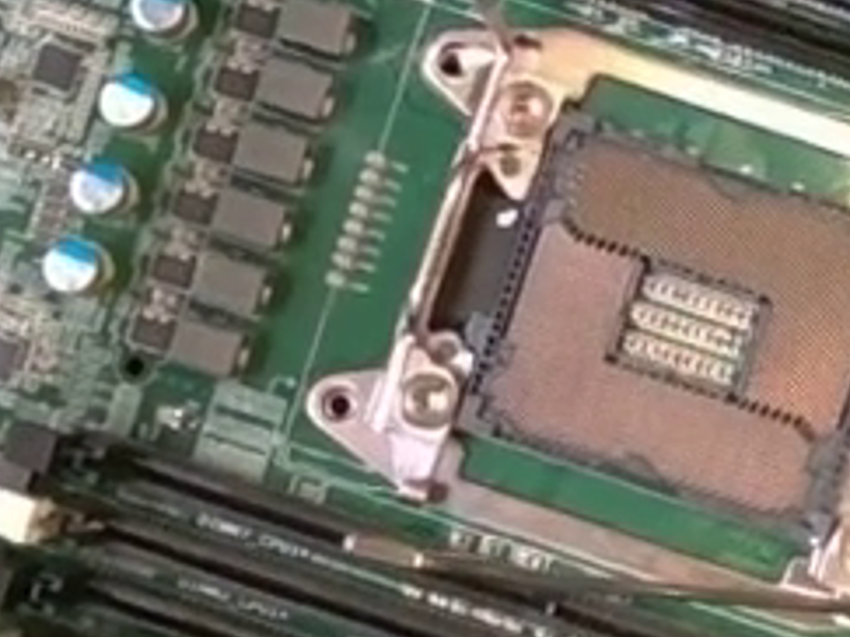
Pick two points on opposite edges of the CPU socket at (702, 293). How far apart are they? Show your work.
Physical size ≈ 7.7 cm
Edge pixels: (613, 565), (767, 96)
Apparent size = sqrt((767 - 613)^2 + (565 - 96)^2) = 494 px
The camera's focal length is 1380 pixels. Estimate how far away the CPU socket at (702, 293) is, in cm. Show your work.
Depth = focal length * physical size / apparent size = 1380 * 7.7 / 494 = 21.5 cm
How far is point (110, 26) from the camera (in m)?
0.216
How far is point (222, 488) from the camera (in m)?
0.211
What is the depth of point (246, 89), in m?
0.214
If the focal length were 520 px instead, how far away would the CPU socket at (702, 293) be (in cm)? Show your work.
Depth = focal length * physical size / apparent size = 520 * 7.7 / 494 = 8.1 cm
